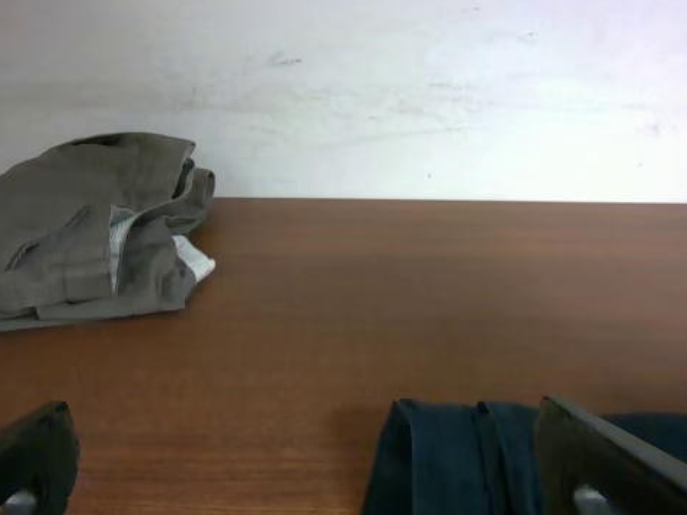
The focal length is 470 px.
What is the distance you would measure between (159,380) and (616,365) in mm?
343

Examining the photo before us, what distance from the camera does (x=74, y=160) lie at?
488 mm

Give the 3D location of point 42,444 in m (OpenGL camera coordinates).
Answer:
(-0.053, -0.033, -0.080)

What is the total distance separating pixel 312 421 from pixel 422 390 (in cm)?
8.3

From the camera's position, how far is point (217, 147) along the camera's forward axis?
23.38 inches

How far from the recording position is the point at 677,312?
0.44 metres

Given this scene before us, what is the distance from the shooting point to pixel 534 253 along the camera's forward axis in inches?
20.51

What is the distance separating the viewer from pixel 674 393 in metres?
0.35

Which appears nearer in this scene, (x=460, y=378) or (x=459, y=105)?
(x=460, y=378)

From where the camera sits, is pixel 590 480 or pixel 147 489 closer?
pixel 590 480

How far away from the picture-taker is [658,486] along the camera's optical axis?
0.217ft

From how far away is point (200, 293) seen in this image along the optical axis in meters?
0.43

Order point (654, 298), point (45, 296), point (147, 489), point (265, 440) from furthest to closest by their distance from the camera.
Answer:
point (654, 298) → point (45, 296) → point (265, 440) → point (147, 489)

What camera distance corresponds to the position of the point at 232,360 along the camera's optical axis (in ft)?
1.17

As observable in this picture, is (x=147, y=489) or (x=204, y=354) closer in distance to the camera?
(x=147, y=489)

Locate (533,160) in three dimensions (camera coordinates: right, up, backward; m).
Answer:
(0.241, 0.124, -0.619)

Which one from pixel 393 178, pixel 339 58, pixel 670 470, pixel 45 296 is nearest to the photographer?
pixel 670 470

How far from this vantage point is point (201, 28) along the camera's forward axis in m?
0.53

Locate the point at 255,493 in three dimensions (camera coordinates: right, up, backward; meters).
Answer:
(-0.050, -0.134, -0.263)

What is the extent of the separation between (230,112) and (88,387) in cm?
37.2

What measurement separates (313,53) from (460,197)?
0.865ft

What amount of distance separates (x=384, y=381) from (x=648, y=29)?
50.7cm

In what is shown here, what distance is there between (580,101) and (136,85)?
535 millimetres
